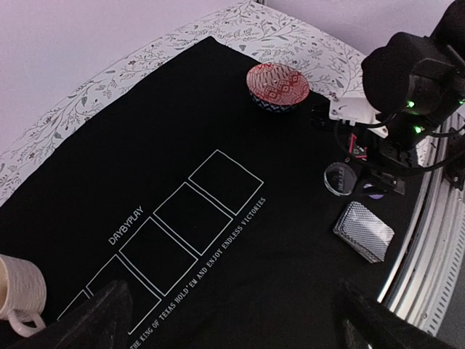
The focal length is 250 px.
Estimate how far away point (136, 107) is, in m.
0.450
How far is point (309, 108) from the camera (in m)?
0.465
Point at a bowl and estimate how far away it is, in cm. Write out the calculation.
Pixel: (278, 87)
Opposite edges: (248, 87), (309, 87)
Span in the image = 309 − 248 = 61 px
Real span ≈ 11.2 cm
Distance from the camera = focal length × real span ÷ span in the image = 250 × 11.2 ÷ 61 = 45.9 cm
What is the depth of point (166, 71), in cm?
50.4
